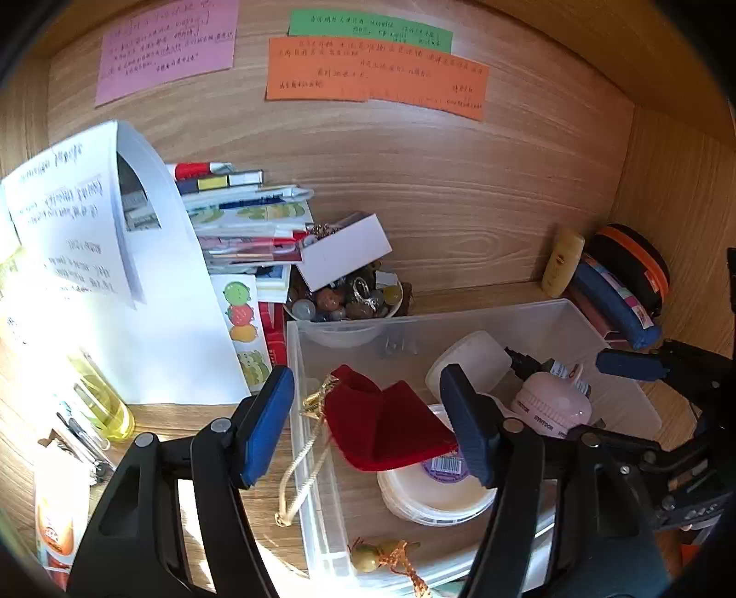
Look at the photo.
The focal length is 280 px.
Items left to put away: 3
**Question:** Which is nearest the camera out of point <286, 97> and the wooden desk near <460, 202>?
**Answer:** Point <286, 97>.

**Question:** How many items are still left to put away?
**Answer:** There are 3 items left to put away.

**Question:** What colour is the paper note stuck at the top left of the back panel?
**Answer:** The note at the top left is pink.

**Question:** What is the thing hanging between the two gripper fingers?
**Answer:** A small fabric drawstring pouch

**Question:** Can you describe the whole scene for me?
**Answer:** A black gripper with blue pads is over a clear plastic bin on a wooden desk, with a red pouch between its fingers. Books, papers, a bowl of small trinkets and some pouches sit around the bin. Handwritten notes on coloured paper are stuck to the wooden panel behind.

